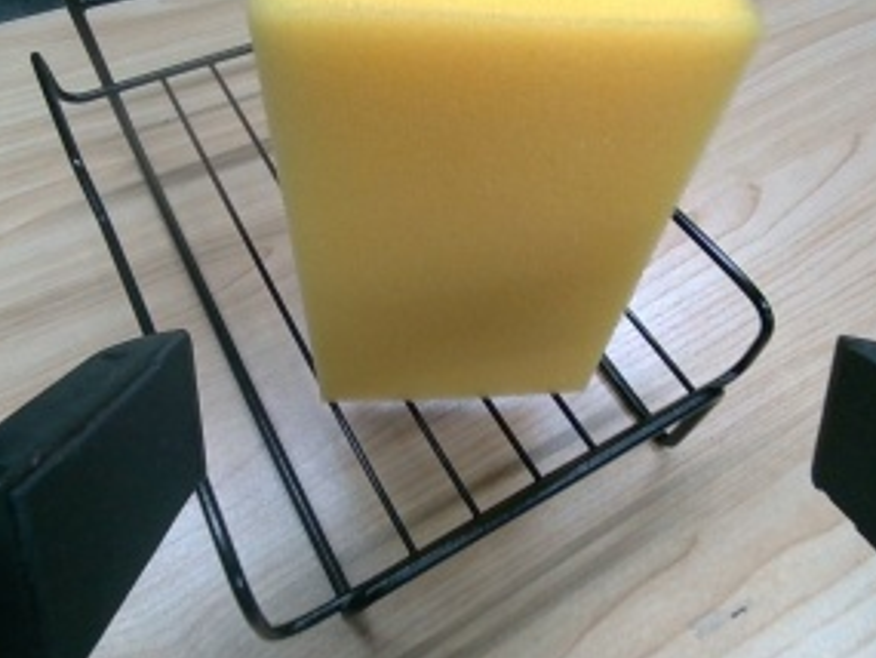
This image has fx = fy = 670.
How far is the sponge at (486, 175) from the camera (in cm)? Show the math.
Actual size ≈ 6.6 cm
Edges: (281, 175), (690, 175)
Size in the image = 690 - 281 = 409 px
Depth = focal length * actual size / size in the image = 670 * 6.6 / 409 = 10.8 cm
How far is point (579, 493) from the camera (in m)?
0.200
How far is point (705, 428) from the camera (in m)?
0.213
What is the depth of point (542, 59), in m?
0.090
